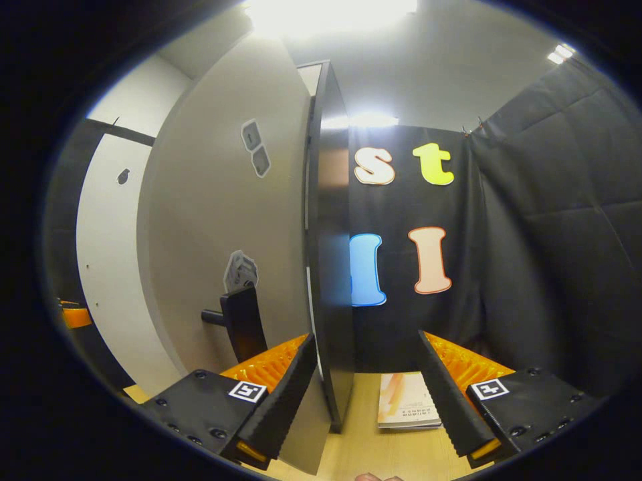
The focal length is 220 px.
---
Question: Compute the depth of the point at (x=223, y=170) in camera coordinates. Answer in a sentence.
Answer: The z-distance from the camera to the point at (x=223, y=170) is 137 millimeters.

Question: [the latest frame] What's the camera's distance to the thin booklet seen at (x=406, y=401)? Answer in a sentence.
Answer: Along the camera's viewing axis, the thin booklet seen at (x=406, y=401) is 388 millimeters out.

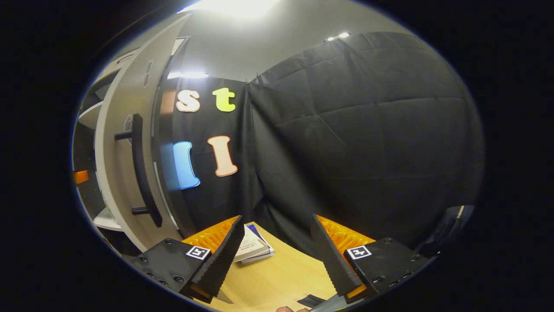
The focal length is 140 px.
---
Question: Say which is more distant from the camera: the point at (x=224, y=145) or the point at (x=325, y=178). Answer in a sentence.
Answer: Between the point at (x=224, y=145) and the point at (x=325, y=178), the object deeper in the scene is the point at (x=224, y=145).

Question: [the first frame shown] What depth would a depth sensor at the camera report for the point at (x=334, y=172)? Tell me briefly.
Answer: The point at (x=334, y=172) is at a depth of 413 millimeters.

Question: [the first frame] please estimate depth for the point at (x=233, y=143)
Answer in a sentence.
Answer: From the look of it, the point at (x=233, y=143) is 143 millimeters from the camera.

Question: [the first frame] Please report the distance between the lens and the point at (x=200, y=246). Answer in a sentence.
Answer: The camera sees the point at (x=200, y=246) at a depth of 120 millimeters.

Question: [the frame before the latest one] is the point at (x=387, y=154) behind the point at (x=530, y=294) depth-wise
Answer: yep

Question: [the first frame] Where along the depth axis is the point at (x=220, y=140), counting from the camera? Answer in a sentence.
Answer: From the lens, the point at (x=220, y=140) is about 127 millimeters away.

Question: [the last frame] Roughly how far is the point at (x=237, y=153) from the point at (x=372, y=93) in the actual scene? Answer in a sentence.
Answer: distance from the point at (x=237, y=153) to the point at (x=372, y=93) is roughly 929 millimeters

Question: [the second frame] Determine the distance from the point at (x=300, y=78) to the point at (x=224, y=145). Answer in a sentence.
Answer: The distance separating the point at (x=300, y=78) and the point at (x=224, y=145) is roughly 701 millimeters.

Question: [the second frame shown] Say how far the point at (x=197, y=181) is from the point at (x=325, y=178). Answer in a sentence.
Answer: As the crow flies, the point at (x=197, y=181) to the point at (x=325, y=178) is 709 millimeters.

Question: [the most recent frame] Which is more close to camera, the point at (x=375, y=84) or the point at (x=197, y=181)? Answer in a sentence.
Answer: Between the point at (x=375, y=84) and the point at (x=197, y=181), the one more in the foreground is the point at (x=375, y=84).

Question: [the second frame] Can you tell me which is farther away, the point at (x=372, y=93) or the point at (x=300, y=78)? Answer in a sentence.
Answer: Measured from the camera, the farther of the point at (x=372, y=93) and the point at (x=300, y=78) is the point at (x=300, y=78).

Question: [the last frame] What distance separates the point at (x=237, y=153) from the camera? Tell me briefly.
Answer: The point at (x=237, y=153) is at a depth of 960 millimeters.

